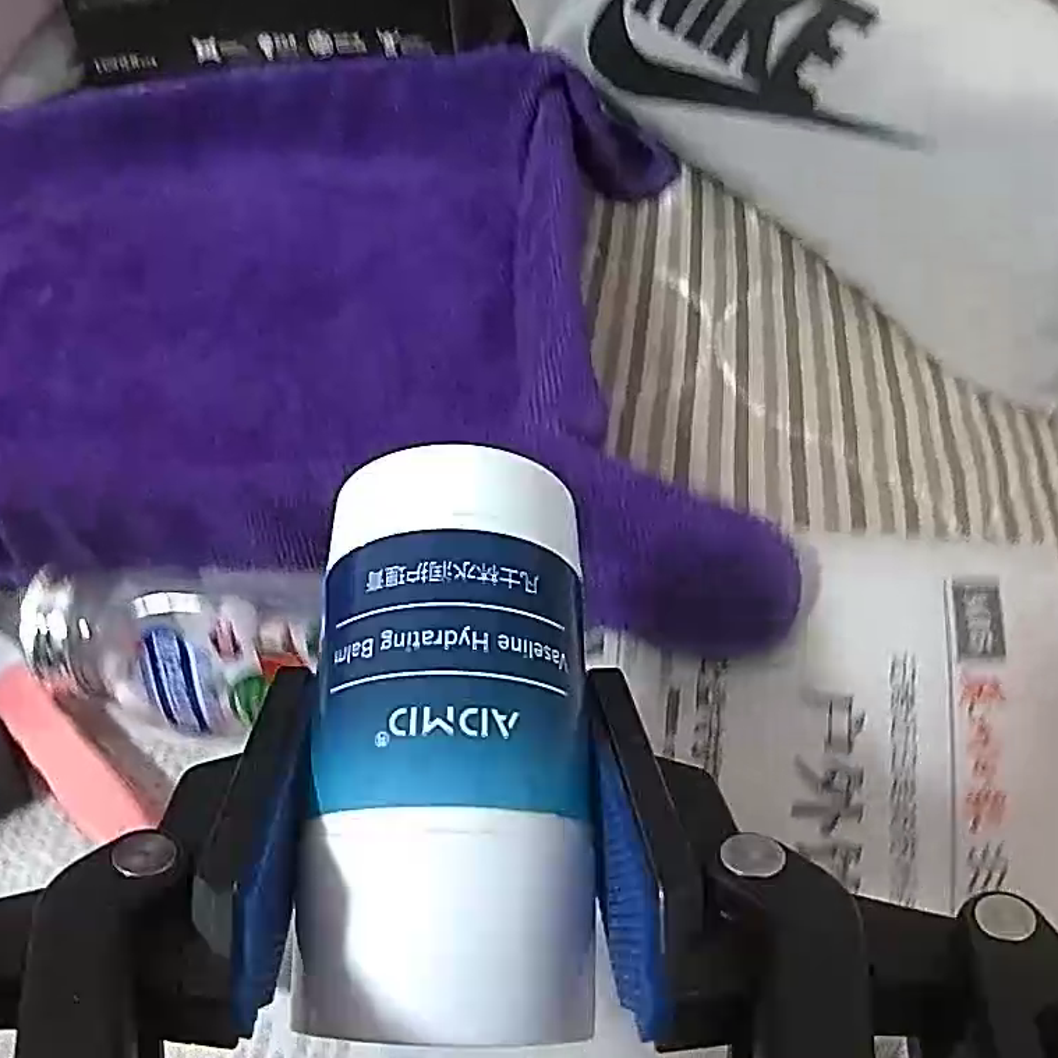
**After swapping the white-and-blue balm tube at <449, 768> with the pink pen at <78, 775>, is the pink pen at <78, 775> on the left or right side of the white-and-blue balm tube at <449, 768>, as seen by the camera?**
right

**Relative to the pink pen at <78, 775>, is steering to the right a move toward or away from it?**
away from

